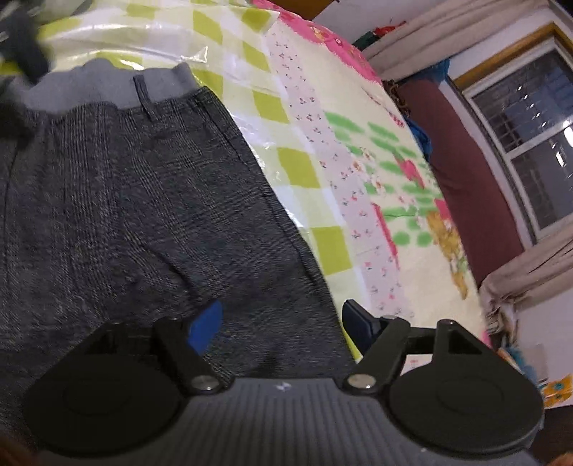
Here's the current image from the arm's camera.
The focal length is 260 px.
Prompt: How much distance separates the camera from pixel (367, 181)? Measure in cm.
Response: 43.4

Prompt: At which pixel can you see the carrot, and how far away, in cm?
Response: Not in this picture.

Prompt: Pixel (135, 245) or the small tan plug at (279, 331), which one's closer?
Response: Not in the image.

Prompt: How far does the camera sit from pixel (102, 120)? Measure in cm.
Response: 15.7

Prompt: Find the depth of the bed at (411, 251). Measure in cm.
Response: 45.4

